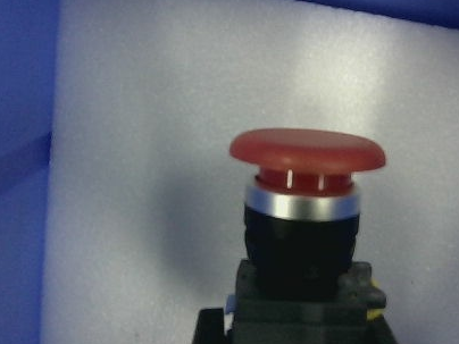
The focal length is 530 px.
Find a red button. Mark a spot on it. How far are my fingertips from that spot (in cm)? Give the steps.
Where the fingertips would meet: at (288, 340), depth ≈ 16.0 cm
Red button: at (307, 161), depth ≈ 12.9 cm
Forward = object depth - fingertip depth = 12.9 - 16.0 = -3.1 cm
Right of the fingertips ≈ 0.2 cm
Down from the fingertips ≈ -5.5 cm
Total distance = sqrt(forward^2 + right^2 + down^2) = sqrt((-3.1)^2 + 0.2^2 + (-5.5)^2) = 6.3 cm
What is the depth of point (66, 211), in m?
0.175
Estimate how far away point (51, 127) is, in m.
0.167
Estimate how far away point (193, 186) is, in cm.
17.0
